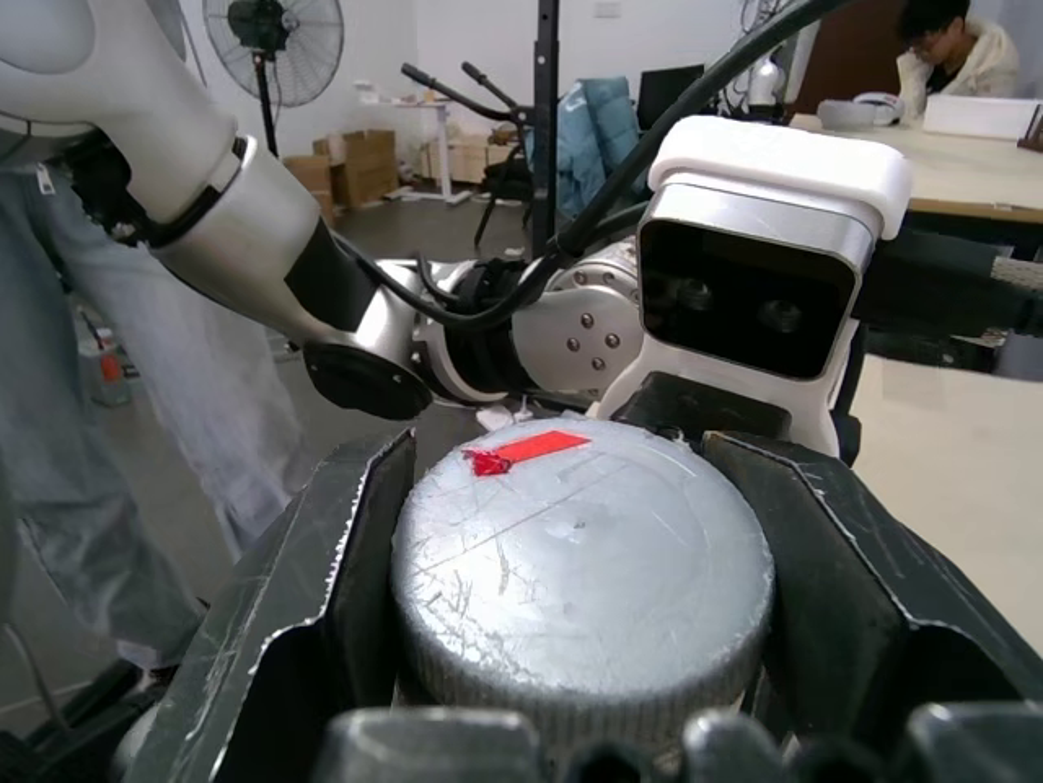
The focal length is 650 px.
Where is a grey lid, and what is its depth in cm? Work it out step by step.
Pixel: (584, 591)
Edge pixels: (393, 584), (771, 584)
Span in pixels = 771 - 393 = 378 px
Physical span ≈ 4.2 cm
Depth = focal length × physical span / span in pixels = 650 × 4.2 / 378 = 7.2 cm
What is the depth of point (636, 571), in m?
0.072
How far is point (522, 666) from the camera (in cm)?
6.2
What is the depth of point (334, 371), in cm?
32.7
